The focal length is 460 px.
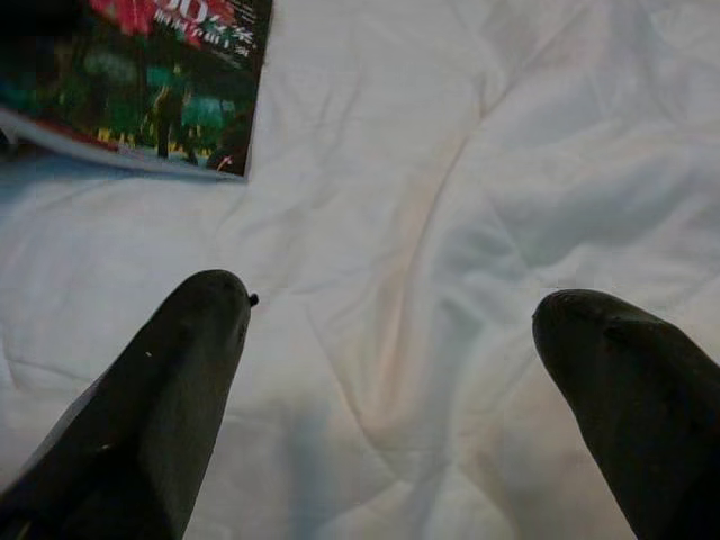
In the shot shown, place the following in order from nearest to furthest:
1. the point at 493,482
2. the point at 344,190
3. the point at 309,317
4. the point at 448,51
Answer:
the point at 493,482 < the point at 309,317 < the point at 344,190 < the point at 448,51

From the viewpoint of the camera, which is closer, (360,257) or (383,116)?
(360,257)

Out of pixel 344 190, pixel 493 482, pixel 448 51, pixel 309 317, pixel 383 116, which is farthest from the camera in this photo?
pixel 448 51

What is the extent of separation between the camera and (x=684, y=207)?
207 mm

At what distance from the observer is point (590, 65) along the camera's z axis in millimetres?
266

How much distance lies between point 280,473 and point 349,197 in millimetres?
134

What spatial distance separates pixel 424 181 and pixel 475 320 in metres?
0.08

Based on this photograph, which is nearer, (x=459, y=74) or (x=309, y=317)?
(x=309, y=317)

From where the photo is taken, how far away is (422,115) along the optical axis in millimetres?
273

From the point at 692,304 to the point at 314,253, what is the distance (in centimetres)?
16.4

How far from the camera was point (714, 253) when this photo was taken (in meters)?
0.20

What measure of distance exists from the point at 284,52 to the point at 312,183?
138mm

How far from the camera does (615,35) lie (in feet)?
0.95

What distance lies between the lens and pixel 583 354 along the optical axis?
8.4 centimetres

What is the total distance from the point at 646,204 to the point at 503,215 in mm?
67

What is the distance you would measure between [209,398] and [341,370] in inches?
4.37

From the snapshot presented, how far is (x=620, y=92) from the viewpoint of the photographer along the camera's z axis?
252 mm

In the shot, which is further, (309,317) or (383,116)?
(383,116)

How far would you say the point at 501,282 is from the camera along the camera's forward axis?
0.20 meters

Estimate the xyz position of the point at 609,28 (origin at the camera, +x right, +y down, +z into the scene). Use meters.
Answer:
(0.164, -0.156, 0.295)

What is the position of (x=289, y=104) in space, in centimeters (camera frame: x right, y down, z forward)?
(-4.3, -10.5, 29.1)

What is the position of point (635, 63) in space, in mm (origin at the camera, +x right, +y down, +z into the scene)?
(166, -122, 271)

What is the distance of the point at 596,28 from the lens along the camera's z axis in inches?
11.61
